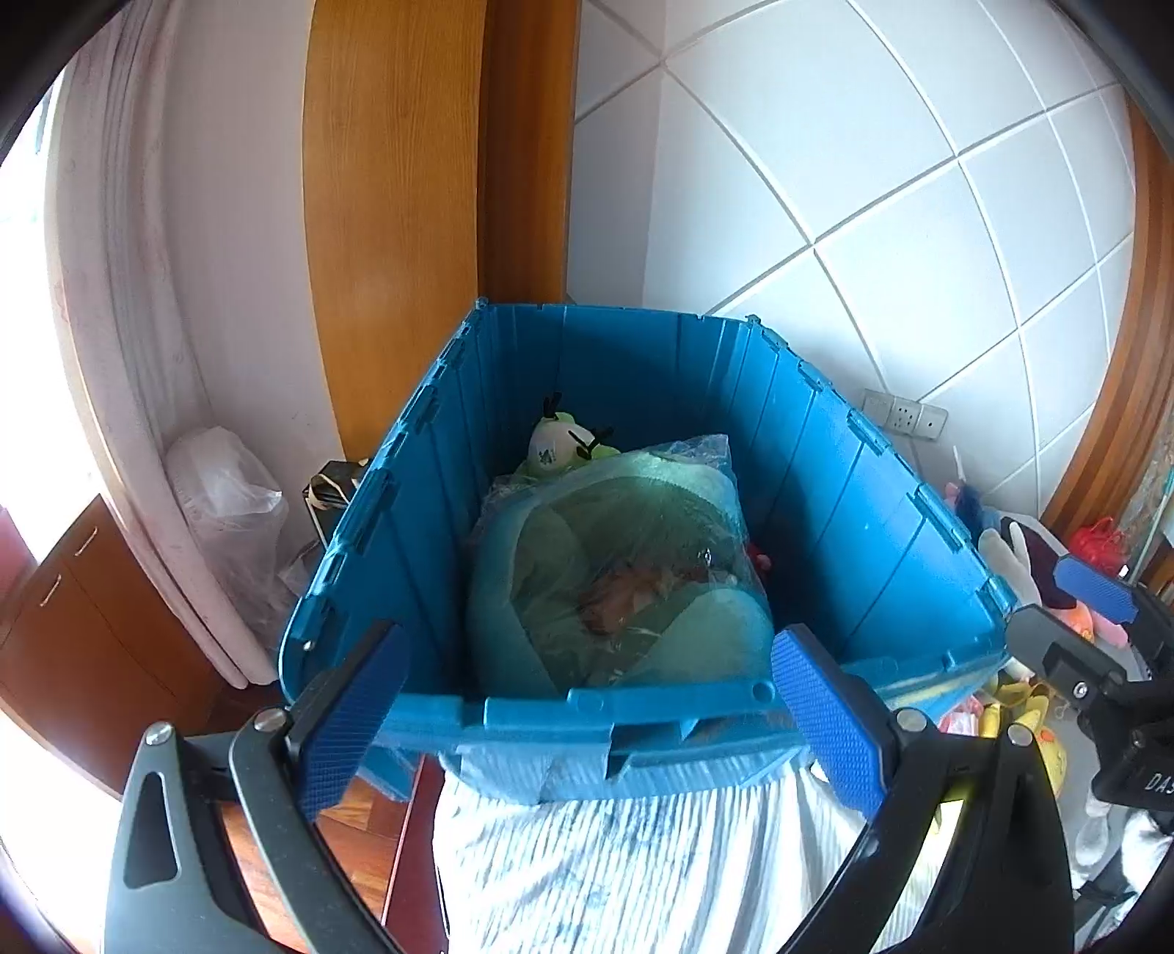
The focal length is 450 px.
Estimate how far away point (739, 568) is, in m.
0.340
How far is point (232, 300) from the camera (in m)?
0.753
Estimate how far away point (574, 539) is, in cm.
36.2
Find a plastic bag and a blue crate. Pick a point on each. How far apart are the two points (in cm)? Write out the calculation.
Plastic bag: pixel (613, 571), depth ≈ 34.2 cm
Blue crate: pixel (878, 568), depth ≈ 31.7 cm
Offset in the image plane ≈ 22.3 cm
Depth offset = 34.2 − 31.7 = 2.5 cm
Distance = √(offset in the image plane² + depth offset²) = √(22.3² + 2.5²) = 22.4 cm
